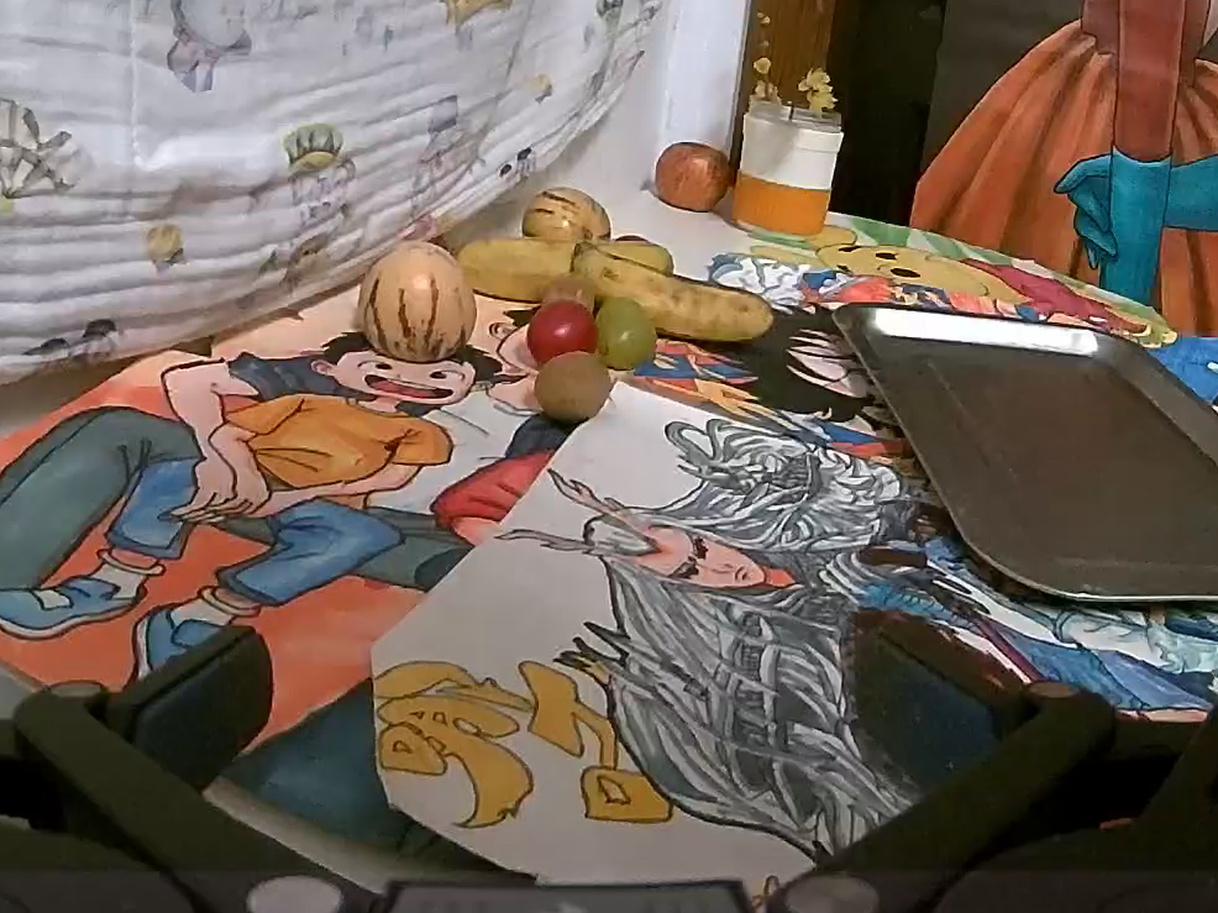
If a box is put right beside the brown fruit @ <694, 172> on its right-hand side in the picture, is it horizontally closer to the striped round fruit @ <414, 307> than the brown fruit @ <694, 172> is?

No

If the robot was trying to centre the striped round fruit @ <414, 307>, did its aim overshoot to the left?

No

